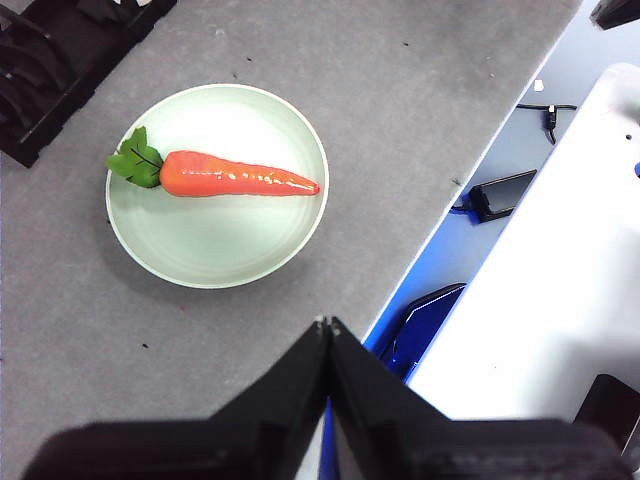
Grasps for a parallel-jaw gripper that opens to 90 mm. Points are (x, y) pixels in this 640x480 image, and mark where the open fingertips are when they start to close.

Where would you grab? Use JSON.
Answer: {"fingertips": [[220, 152], [220, 207]]}

